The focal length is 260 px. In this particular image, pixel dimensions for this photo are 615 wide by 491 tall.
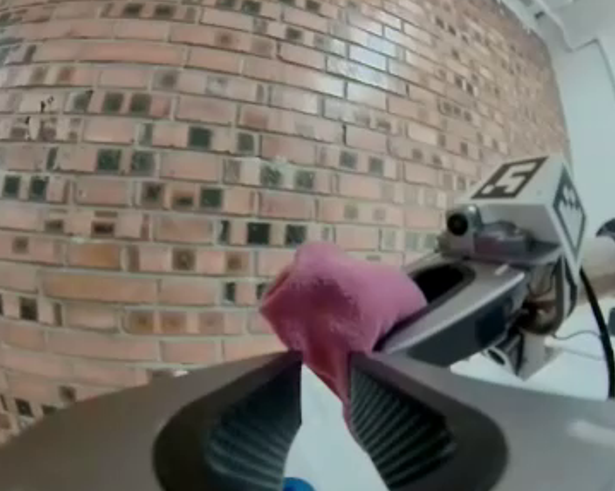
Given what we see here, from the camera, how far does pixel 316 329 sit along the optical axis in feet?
0.368

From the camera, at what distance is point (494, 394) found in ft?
0.201

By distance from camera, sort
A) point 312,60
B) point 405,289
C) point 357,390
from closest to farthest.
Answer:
point 357,390 → point 405,289 → point 312,60

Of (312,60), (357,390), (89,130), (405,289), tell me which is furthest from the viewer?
(312,60)

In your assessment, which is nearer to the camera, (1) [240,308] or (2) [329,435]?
(2) [329,435]

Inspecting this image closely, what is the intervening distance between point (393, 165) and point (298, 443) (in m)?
0.631

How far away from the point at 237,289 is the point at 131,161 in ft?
1.066

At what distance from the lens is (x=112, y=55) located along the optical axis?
387 millimetres

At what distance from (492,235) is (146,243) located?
0.520 metres

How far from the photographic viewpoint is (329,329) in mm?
111

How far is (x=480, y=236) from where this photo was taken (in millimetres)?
157

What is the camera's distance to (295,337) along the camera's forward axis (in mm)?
115

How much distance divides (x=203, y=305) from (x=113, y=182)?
0.293 metres

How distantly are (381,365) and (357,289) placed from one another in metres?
0.034

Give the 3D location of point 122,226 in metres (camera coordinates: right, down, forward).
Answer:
(-0.348, -0.032, 0.430)

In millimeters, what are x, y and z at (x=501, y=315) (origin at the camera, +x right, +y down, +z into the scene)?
(103, 39, 117)

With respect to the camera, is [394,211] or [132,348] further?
[394,211]

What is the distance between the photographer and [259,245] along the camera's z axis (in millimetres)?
516

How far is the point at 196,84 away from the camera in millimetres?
452

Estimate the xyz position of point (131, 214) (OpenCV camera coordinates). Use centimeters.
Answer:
(-33.2, -5.4, 43.4)

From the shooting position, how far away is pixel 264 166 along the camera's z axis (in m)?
0.510

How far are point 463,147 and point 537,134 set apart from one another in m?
0.622

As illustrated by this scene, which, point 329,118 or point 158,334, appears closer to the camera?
point 158,334
